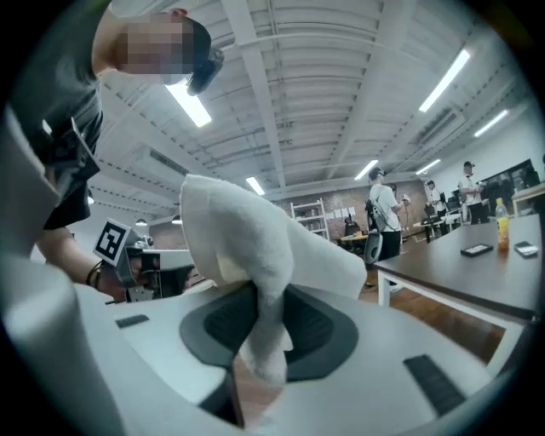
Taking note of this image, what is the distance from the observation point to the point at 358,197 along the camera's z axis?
13.543 ft

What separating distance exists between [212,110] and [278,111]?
101.6 centimetres

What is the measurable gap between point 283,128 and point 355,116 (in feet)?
4.259

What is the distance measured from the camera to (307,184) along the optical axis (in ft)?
13.239

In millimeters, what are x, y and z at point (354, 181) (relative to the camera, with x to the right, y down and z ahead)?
(3012, -1265, 4169)

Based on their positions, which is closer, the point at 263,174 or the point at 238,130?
the point at 238,130

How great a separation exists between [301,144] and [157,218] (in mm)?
6507

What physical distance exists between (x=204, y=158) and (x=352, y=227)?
4027 millimetres

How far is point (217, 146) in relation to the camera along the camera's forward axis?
2.281m

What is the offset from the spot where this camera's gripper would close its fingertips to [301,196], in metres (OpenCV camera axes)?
(1.046, -0.762, 4.348)

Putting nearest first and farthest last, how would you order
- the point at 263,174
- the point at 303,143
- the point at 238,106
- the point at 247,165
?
the point at 238,106, the point at 303,143, the point at 247,165, the point at 263,174

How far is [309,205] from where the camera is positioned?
3828 millimetres

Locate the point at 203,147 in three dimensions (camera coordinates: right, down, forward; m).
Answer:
(-1.396, -1.381, 2.227)

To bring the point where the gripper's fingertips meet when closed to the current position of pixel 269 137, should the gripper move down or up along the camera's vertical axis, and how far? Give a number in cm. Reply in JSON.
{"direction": "up", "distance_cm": 134.8}

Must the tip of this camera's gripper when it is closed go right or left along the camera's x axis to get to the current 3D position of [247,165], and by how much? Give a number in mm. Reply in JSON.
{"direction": "left", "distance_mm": 646}

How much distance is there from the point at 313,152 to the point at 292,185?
4.860ft

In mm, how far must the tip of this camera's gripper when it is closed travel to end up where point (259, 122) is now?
2451

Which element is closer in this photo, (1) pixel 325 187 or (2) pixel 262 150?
(2) pixel 262 150

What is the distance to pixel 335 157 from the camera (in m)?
3.000

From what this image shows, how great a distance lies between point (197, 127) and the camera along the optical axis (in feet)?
5.634

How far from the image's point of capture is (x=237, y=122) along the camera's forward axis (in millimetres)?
1818

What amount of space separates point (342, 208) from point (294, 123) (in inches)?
130.04

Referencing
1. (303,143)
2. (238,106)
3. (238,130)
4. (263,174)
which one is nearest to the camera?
(238,106)

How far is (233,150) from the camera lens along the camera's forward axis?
99.19 inches

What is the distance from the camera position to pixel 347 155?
124.76 inches

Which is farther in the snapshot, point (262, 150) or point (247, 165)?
point (247, 165)

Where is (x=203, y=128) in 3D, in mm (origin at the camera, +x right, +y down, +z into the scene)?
(-1159, -1492, 1773)
